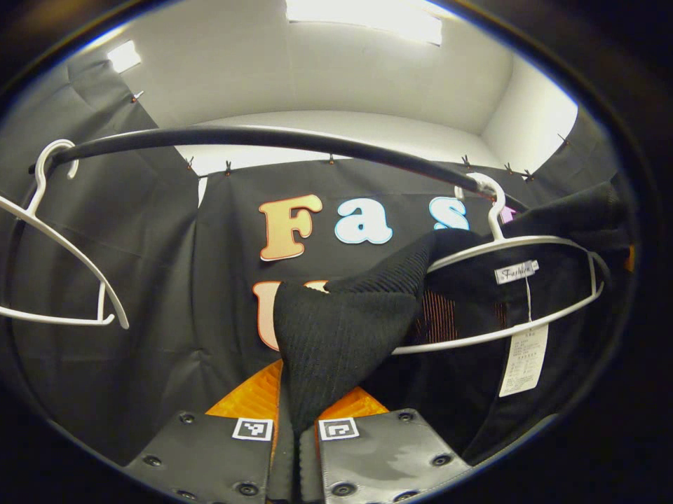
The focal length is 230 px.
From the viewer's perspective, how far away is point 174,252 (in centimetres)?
75.4

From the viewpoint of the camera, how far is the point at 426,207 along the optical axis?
36.04 inches

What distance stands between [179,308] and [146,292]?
179 mm

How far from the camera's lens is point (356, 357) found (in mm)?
99

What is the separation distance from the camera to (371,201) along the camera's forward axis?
0.949 m

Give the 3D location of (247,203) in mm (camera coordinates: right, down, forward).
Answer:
(-415, -267, 983)

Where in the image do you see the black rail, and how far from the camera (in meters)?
[270,140], 0.143 meters

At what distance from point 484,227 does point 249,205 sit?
42.49 inches

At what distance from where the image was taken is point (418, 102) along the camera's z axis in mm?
1622

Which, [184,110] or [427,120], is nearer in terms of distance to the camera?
[184,110]

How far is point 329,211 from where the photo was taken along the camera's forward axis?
93.3cm

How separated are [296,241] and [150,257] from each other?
57.6 cm

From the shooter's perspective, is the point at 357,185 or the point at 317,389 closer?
the point at 317,389

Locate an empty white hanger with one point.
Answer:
(52, 266)

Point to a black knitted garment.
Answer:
(340,329)

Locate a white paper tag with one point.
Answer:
[524, 360]

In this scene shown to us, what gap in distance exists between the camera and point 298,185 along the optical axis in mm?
1024

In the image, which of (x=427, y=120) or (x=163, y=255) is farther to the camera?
(x=427, y=120)

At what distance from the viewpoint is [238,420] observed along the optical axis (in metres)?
0.057

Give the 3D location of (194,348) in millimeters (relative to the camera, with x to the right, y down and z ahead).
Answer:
(-563, 460, 702)

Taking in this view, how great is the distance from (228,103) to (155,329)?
210.0 centimetres
